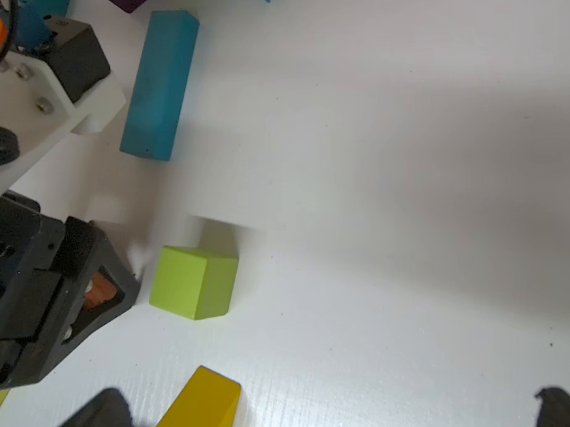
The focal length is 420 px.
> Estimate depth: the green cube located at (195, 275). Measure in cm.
Somewhere near 20.9 centimeters.
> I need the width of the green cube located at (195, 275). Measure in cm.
I'd estimate 4.1 centimeters.
